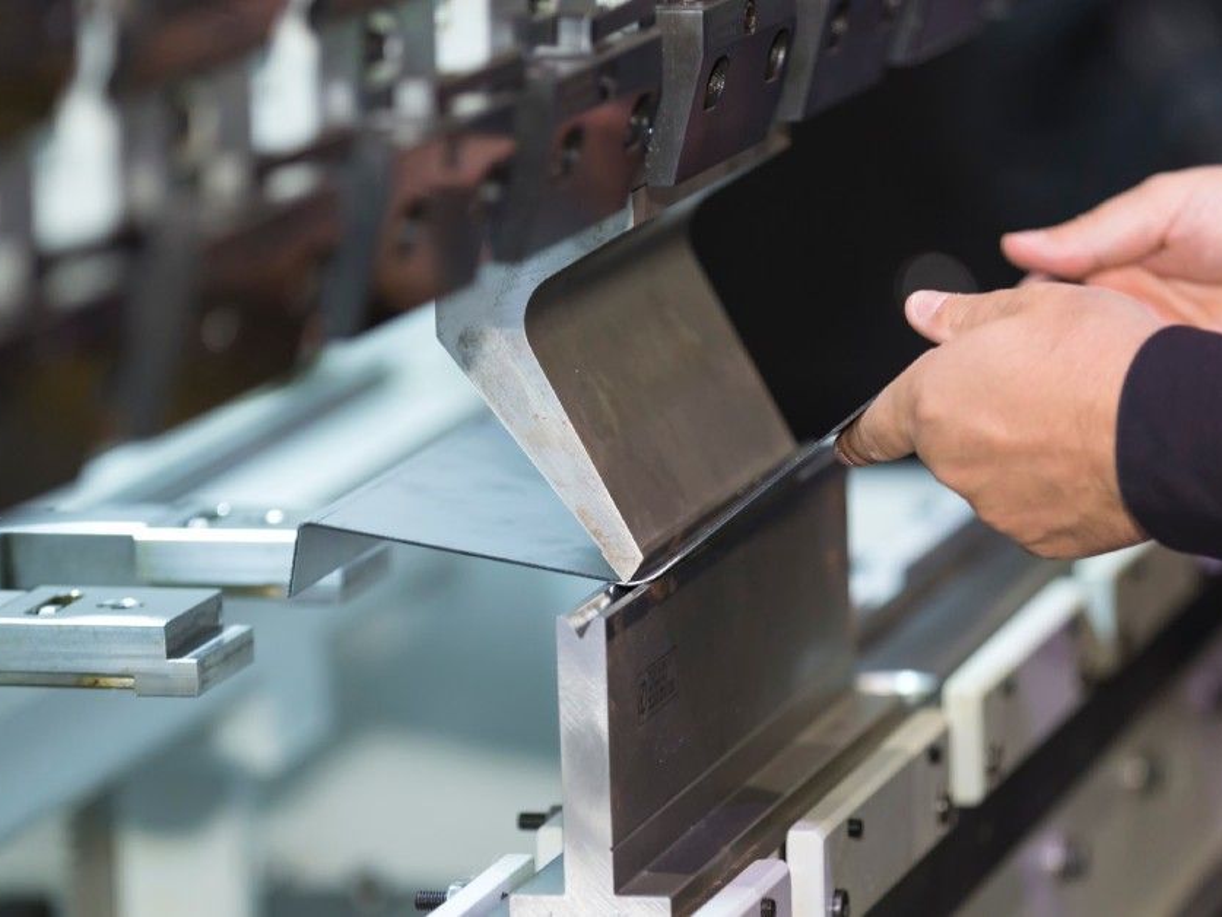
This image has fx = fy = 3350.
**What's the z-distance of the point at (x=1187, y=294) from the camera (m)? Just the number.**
1.70

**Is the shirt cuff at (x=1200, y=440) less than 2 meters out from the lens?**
yep

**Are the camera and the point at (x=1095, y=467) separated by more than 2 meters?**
nope

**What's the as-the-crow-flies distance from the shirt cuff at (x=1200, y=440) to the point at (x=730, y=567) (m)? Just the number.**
0.21

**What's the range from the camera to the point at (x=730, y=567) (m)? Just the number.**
1.43

